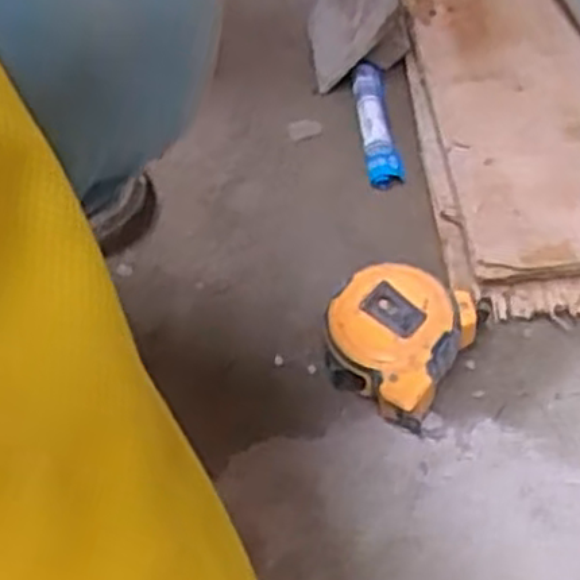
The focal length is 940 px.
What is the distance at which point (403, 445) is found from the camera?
51.1 centimetres

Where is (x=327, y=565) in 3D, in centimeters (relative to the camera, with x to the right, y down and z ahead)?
(1.9, 14.3, 48.0)

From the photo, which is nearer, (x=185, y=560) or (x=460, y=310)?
(x=185, y=560)

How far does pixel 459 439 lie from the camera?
51.2 cm

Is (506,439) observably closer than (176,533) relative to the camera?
No

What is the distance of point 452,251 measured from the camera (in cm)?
57.3

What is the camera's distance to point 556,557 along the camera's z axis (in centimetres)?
47.6

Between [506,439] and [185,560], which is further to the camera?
[506,439]

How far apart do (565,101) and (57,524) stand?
503mm

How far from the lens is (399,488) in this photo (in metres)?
0.50

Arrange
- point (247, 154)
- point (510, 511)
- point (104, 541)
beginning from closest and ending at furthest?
point (104, 541)
point (510, 511)
point (247, 154)

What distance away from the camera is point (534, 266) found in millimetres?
538

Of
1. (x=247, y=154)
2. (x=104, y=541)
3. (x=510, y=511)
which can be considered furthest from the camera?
(x=247, y=154)

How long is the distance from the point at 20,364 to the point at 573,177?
46.3 centimetres

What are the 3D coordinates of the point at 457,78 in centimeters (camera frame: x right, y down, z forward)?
(11.2, -14.0, 62.3)

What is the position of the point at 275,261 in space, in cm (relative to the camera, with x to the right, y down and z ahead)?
(-0.8, -1.8, 58.7)

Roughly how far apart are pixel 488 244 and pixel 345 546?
195mm

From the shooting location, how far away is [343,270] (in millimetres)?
578

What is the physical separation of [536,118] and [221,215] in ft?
0.69

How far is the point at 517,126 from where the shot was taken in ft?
1.95

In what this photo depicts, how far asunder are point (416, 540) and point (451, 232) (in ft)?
0.63

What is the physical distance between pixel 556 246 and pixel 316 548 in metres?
0.22

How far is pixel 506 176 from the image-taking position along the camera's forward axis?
57.3 centimetres
